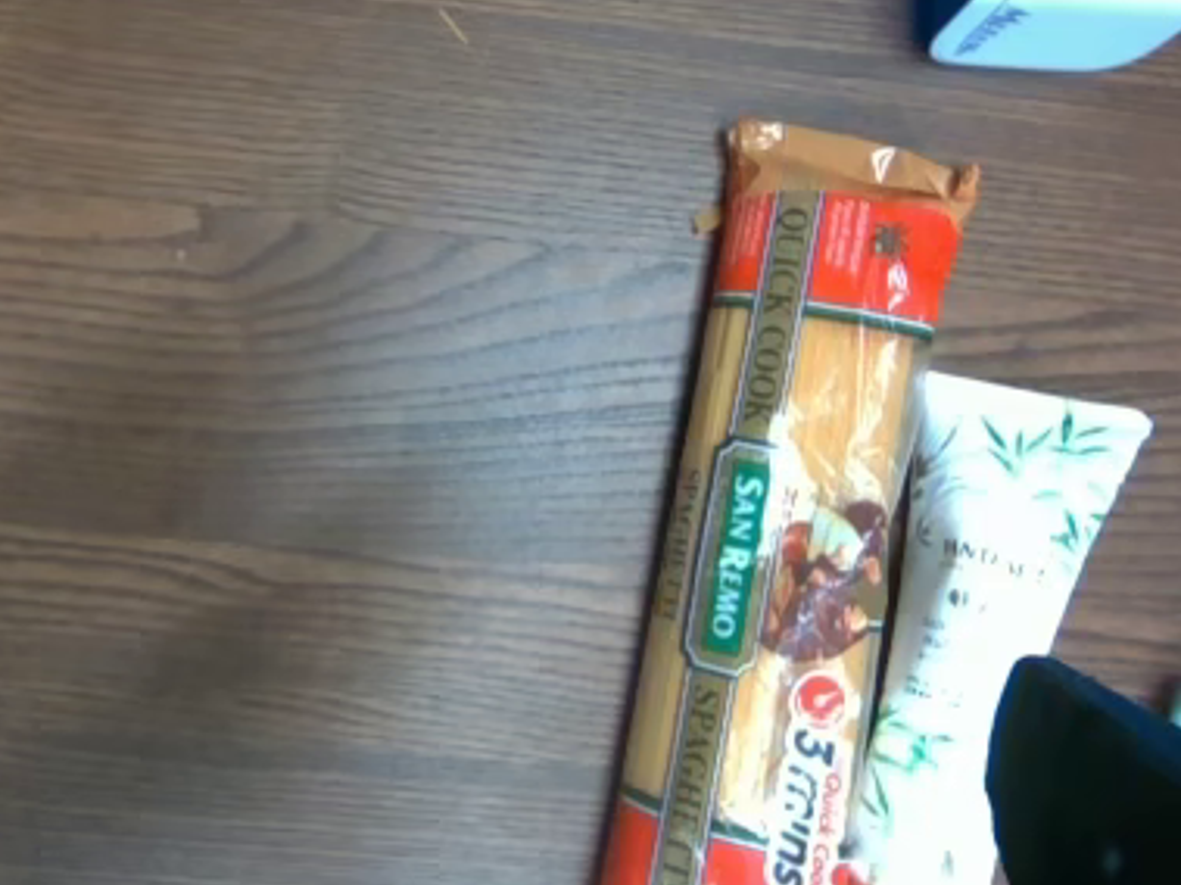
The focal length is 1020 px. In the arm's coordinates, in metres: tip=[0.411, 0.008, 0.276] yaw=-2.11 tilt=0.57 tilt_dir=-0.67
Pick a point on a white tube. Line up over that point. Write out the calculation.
White tube: pixel (1023, 456)
Where the gripper would land: (372, 525)
Error right in the picture ≈ 0.231 m
Error up in the picture ≈ 0.029 m
Picture right, in the arm's axes = (cos(yaw), sin(yaw)) = (cos(-2.11), sin(-2.11)) = (-0.513, -0.858)
Picture up, in the arm's axes = (-sin(yaw), cos(yaw)) = (0.858, -0.513)
Move = error right * picture right + error up * picture up = 0.231 * (-0.513, -0.858) + 0.029 * (0.858, -0.513) = (-0.094, -0.213) m
New position = tip + move = (0.411, 0.008) + (-0.094, -0.213) = (0.317, -0.205) m
Length of the move = sqrt((-0.094)^2 + (-0.213)^2) = 0.233 m
Lined up before the move (within 0.02 m)? 0.233 >= 0.02, so no
